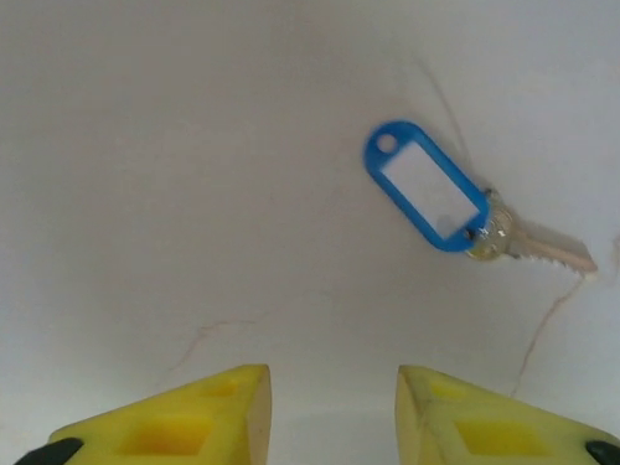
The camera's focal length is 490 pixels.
1. For the spot at column 164, row 248 and the flat blue-tagged key at pixel column 432, row 194, which is farther from the camera?
the spot at column 164, row 248
2. Give me the direct distance from the spot at column 84, row 409 to the flat blue-tagged key at pixel column 432, row 194. Answer in cm.
approx. 15.7 centimetres
3. Depth check: which is nearer the camera, the spot at column 578, row 284 or the spot at column 19, row 159?
the spot at column 578, row 284
4. What distance separates the spot at column 19, row 159 from the spot at column 265, row 442? Answer in cm.
approx. 16.7 centimetres
5. Out of the spot at column 84, row 409 and the spot at column 265, row 442, which is closer in?
the spot at column 265, row 442
